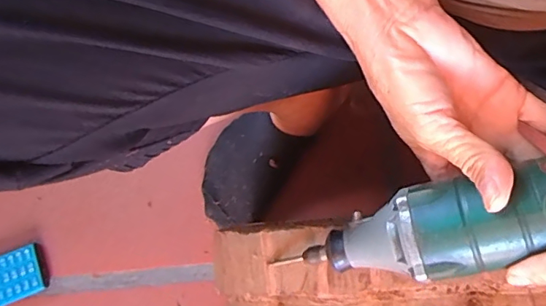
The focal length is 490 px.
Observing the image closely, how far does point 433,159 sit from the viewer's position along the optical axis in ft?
0.912

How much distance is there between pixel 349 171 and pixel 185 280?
0.686ft

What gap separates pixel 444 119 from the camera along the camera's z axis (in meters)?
0.243

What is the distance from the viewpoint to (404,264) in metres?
0.257

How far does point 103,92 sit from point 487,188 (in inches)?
7.27

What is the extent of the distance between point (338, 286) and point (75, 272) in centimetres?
35.8

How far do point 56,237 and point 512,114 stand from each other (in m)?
0.484

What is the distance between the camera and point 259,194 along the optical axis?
1.714ft

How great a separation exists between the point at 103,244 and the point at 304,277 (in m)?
0.323

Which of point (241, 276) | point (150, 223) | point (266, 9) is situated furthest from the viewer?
point (150, 223)

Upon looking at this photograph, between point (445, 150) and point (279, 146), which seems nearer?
point (445, 150)

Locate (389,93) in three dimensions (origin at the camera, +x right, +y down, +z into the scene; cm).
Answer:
(6.3, -3.2, 26.0)

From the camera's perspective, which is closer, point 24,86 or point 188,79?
point 24,86

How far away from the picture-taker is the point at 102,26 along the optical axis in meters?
0.230

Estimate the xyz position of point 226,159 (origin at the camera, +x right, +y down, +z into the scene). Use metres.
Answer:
(-0.048, 0.007, 0.532)

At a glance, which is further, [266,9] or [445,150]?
[266,9]

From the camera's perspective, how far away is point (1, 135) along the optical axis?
0.218m

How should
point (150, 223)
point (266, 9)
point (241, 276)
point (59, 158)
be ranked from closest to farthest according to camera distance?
point (59, 158)
point (266, 9)
point (241, 276)
point (150, 223)

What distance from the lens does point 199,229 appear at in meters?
0.554

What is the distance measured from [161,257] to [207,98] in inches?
12.47

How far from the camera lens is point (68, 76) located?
22.4 centimetres

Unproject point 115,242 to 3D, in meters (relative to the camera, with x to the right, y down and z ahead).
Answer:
(-0.169, 0.096, 0.559)

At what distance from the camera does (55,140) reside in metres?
0.231
